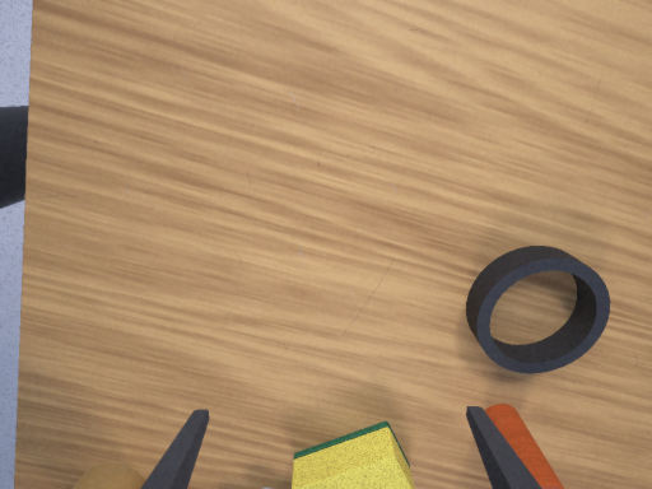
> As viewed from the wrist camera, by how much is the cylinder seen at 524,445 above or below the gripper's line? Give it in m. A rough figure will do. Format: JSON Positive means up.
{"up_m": -0.14}
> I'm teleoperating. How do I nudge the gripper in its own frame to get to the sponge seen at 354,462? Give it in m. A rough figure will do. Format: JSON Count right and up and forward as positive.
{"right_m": 0.02, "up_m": -0.17, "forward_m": 0.13}
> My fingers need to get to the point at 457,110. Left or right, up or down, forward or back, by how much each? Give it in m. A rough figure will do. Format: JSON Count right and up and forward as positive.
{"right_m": 0.08, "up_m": 0.10, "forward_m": 0.16}
